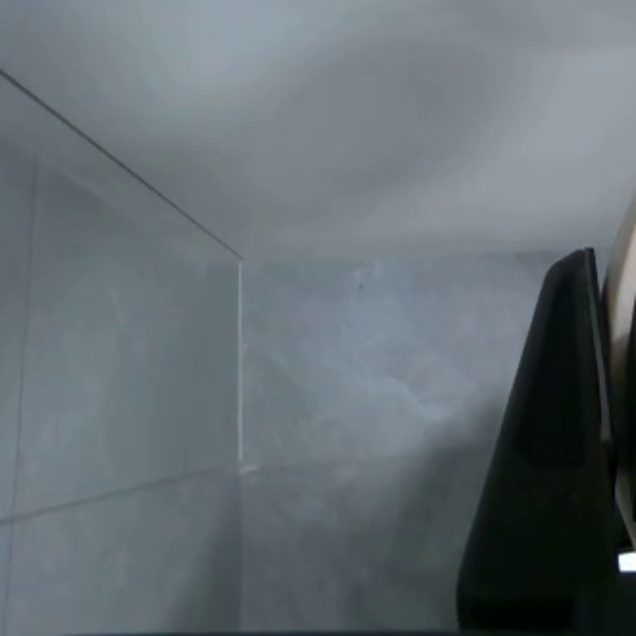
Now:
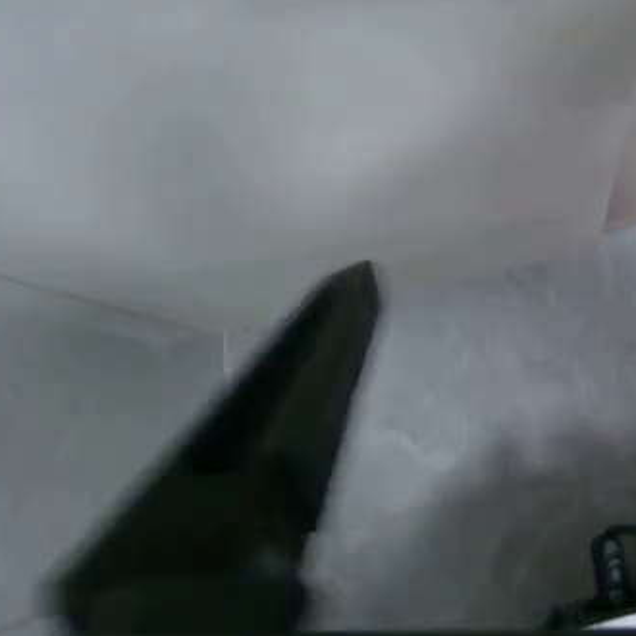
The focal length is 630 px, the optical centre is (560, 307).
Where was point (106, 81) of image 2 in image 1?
[399, 64]
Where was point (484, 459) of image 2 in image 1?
[475, 417]
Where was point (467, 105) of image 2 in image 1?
[614, 123]
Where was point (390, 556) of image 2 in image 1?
[377, 494]
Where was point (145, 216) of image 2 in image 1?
[311, 159]
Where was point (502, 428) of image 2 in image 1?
[494, 391]
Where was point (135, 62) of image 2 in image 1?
[431, 55]
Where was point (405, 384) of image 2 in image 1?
[411, 339]
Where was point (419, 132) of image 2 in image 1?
[566, 135]
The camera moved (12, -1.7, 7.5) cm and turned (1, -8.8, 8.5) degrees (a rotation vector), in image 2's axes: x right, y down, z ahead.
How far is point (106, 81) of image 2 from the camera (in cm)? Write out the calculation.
Same point in image 1: (399, 64)
Lens distortion: small
Without the rotation = (399, 64) rotated by (-1, 8.8, -8.5) degrees = (468, 102)
Disparity in x = 468 - 106 = 362 px
Pixels from centre = 468 - 560 = -92 px
Depth = (focal length * move right - pixels from centre * move ahead) / disparity = (630 * 12 - (-92) * 7.5) / 362 = (7560 - (-690)) / 362 = 8250 / 362 = 22.8 cm
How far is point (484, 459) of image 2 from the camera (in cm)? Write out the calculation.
Same point in image 1: (475, 417)
Lens distortion: small
Without the rotation = (475, 417) rotated by (-1, 8.8, -8.5) degrees = (590, 432)
Disparity in x = 590 - 484 = 106 px
Pixels from centre = 590 - 560 = 30 px
Depth = (focal length * move right - pixels from centre * move ahead) / disparity = (630 * 12 - 30 * 7.5) / 106 = (7560 - 225) / 106 = 7335 / 106 = 69.2 cm
